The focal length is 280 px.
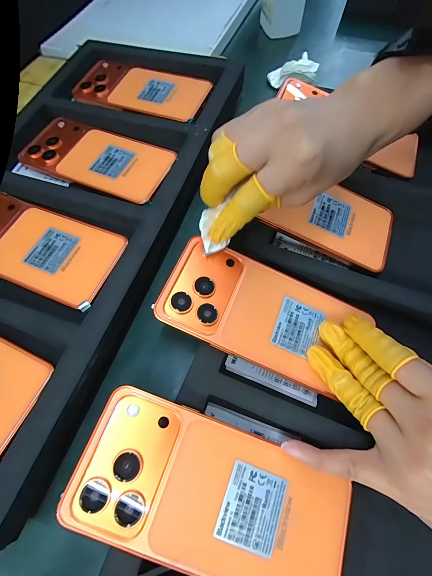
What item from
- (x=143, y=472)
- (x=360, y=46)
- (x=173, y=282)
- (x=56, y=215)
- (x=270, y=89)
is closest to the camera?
(x=143, y=472)

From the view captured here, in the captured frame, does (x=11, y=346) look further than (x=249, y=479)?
Yes

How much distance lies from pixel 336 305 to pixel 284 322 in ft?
0.159

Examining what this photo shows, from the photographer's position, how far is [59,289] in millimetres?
229

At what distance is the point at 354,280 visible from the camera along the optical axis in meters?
0.226

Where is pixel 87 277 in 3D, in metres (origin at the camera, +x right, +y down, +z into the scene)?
(-0.108, -0.008, 0.233)

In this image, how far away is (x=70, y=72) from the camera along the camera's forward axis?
0.341 meters

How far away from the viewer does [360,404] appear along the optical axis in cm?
17.6

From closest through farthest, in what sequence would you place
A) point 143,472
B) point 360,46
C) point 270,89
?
point 143,472, point 270,89, point 360,46

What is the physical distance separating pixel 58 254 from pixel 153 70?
269 millimetres

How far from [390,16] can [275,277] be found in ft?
1.622

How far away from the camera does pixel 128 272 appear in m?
0.226

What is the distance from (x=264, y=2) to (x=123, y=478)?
59.4 cm

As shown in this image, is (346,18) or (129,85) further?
(346,18)

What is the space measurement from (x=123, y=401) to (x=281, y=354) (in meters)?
0.111

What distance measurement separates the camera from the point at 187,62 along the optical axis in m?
0.336

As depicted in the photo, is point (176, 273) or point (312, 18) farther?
point (312, 18)

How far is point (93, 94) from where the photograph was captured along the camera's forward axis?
1.106 feet

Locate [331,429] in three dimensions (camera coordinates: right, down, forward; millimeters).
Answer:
(74, 91, 178)

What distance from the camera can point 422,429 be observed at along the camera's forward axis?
145 mm

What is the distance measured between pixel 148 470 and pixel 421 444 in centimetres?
14.7

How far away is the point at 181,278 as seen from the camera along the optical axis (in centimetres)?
20.5

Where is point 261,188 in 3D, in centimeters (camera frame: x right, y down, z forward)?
(2.7, -6.0, 16.8)
